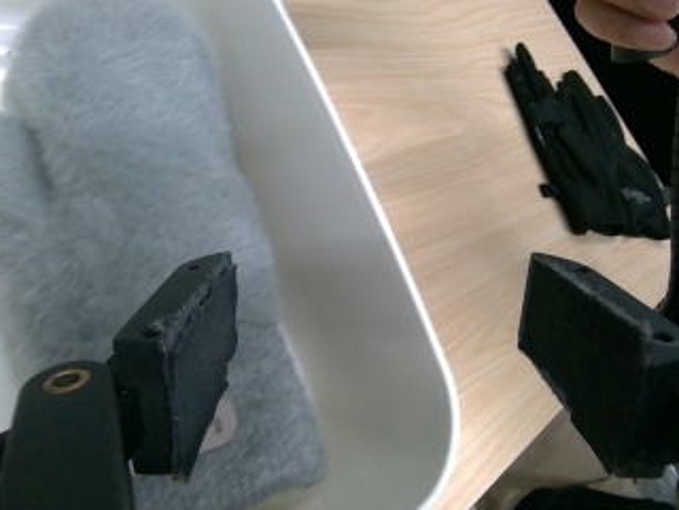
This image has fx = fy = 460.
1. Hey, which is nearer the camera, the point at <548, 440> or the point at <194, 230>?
The point at <194, 230>.
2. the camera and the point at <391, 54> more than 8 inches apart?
Yes.
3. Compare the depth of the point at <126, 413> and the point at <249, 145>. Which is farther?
The point at <249, 145>.
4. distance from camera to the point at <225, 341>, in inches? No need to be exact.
About 4 inches.
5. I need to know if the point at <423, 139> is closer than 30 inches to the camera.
Yes.
